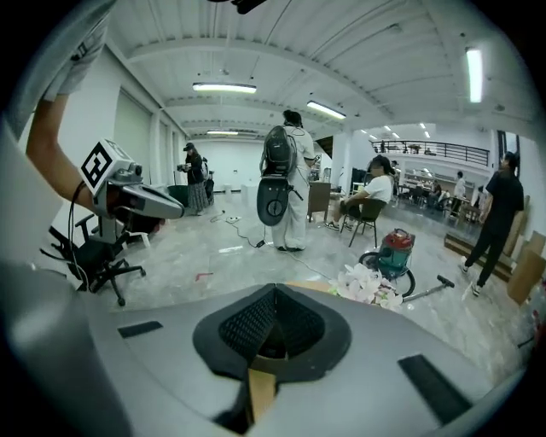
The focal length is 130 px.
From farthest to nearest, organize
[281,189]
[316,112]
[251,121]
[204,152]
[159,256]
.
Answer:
[204,152], [251,121], [316,112], [159,256], [281,189]

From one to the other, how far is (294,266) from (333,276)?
0.386 metres

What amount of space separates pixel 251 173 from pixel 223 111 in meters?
3.072

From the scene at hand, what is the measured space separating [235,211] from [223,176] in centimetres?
340.3

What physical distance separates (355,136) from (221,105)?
435.1cm

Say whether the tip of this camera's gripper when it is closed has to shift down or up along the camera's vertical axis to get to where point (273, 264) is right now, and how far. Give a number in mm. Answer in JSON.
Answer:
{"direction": "down", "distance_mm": 397}

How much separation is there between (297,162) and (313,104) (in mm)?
2463

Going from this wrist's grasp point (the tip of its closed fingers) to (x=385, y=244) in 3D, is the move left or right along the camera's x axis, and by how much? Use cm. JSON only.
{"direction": "right", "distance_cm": 105.1}

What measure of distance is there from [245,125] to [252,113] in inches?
33.37

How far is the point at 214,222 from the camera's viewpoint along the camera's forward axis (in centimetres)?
229.0

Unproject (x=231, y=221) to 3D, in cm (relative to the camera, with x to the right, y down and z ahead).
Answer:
(-81.0, 3.9, 233.8)

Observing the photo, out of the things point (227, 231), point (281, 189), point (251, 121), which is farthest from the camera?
point (251, 121)

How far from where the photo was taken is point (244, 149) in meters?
5.430

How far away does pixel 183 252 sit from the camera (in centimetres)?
133.9

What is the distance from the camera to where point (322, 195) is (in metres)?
2.256

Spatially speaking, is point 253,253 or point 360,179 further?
point 360,179

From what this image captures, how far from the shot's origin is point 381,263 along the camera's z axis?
1003 mm

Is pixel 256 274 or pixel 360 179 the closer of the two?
pixel 256 274

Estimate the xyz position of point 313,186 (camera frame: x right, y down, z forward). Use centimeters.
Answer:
(66.9, -57.3, 215.6)

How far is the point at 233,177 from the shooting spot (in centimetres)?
570.7

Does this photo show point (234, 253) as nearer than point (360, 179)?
Yes

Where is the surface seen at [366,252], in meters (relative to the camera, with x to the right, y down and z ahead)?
(1.162, 0.417, 1.417)

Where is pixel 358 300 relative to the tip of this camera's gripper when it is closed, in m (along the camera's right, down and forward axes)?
(0.181, 0.115, 0.109)

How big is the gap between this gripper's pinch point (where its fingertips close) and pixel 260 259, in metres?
1.282

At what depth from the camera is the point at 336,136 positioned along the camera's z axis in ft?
13.459

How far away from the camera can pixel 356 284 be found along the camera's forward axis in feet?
0.779

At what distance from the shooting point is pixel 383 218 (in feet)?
9.128
